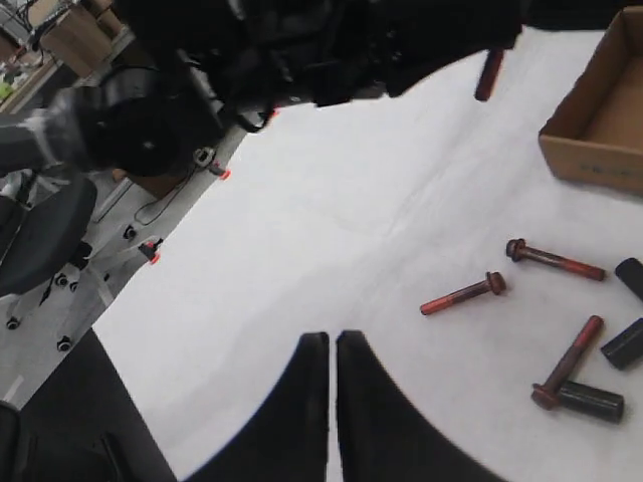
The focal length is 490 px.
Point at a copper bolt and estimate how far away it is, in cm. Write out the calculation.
Pixel: (494, 283)
Opposite edges: (428, 302), (504, 280)
Size in pixels = sqrt((504 - 428)^2 + (302 - 280)^2) = 79 px
Physical size: about 6.7 cm
Depth = focal length * physical size / size in pixels = 490 * 6.7 / 79 = 41.6 cm
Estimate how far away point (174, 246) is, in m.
0.762
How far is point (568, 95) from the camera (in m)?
0.424
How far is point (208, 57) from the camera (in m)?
0.272
